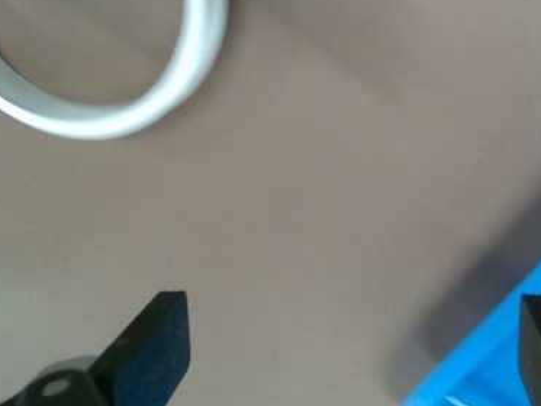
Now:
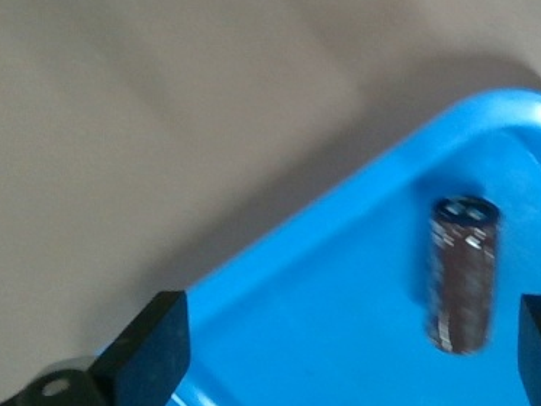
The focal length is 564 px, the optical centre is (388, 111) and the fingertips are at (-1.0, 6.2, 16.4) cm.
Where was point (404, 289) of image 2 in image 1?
out of view
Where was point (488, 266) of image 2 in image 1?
out of view
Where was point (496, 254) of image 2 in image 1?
out of view
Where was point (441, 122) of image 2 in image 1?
out of view
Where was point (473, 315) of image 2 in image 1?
out of view
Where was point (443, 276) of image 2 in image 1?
out of view
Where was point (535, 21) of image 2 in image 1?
out of view
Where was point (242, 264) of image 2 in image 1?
[515, 305]
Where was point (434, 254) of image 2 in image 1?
out of view
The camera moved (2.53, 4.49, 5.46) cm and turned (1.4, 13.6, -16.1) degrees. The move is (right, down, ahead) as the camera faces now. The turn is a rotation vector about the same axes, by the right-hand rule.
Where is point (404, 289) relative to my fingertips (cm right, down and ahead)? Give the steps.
In image 1: out of view, so can't triangulate
Depth ≈ 26.0 cm
Right of the camera = (x - centre x) × depth / focal length = (404 - 388) × 26.0 / 564 = 0.7 cm
Down from the camera = (y - centre y) × depth / focal length = (289 - 111) × 26.0 / 564 = 8.2 cm
Offset = (right, down, depth) - fingertips = (0.7, 8.2, 26.0) - (-1.0, 6.2, 16.4) = (1.7, 2.0, 9.6) cm
Between the fingers? no
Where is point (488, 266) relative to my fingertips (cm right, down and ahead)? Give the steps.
In image 1: out of view, so can't triangulate
Depth ≈ 22.5 cm
Right of the camera = (x - centre x) × depth / focal length = (488 - 388) × 22.5 / 564 = 4.0 cm
Down from the camera = (y - centre y) × depth / focal length = (266 - 111) × 22.5 / 564 = 6.2 cm
Offset = (right, down, depth) - fingertips = (4.0, 6.2, 22.5) - (-1.0, 6.2, 16.4) = (5.0, 0.0, 6.1) cm
Between the fingers? no
